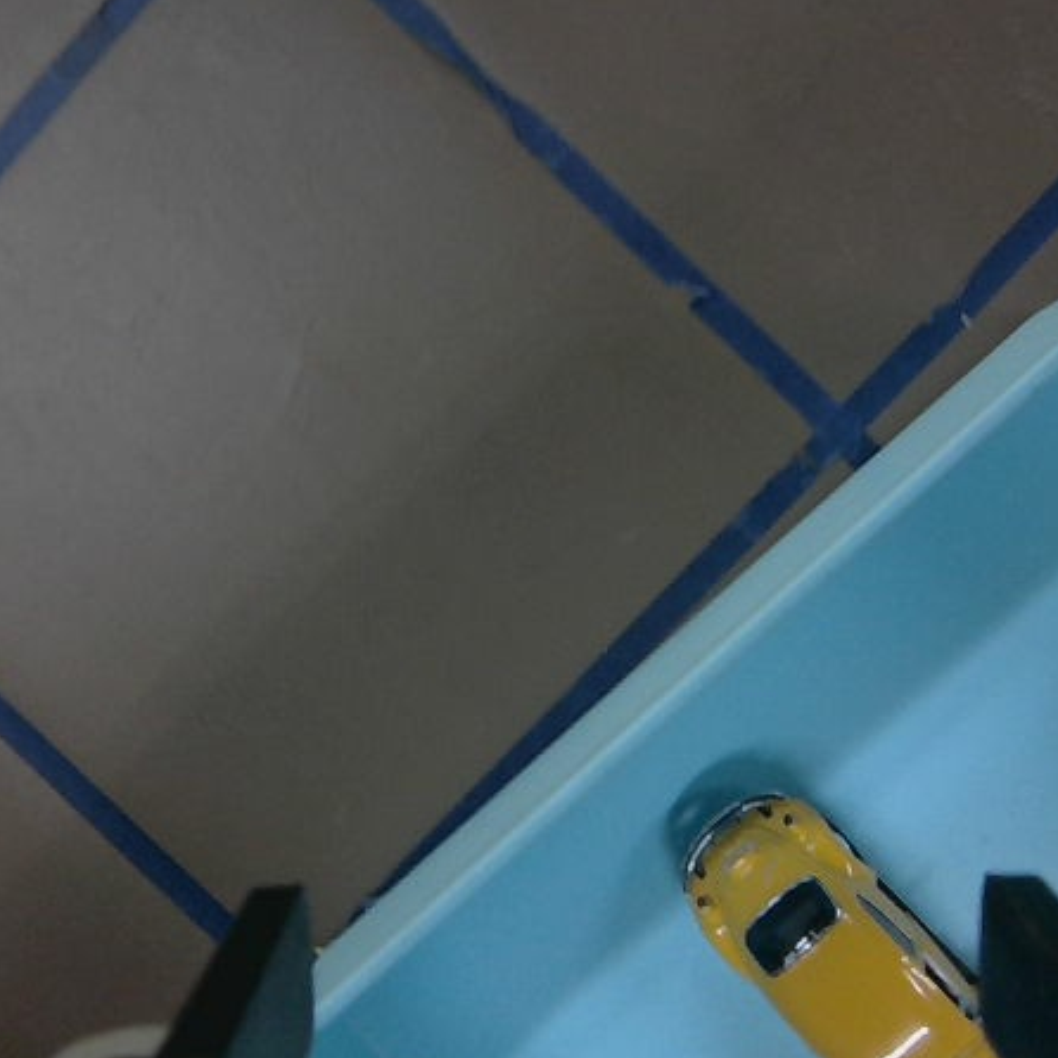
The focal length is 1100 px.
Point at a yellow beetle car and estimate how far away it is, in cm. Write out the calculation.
Pixel: (784, 897)
Edge pixels: (785, 1016), (904, 907)
Apparent size = sqrt((904 - 785)^2 + (1016 - 907)^2) = 161 px
True size: about 4.6 cm
Depth = focal length * true size / apparent size = 1100 * 4.6 / 161 = 31.4 cm
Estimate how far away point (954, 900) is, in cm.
32.1
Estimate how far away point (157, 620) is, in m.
0.336
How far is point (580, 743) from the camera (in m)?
0.290
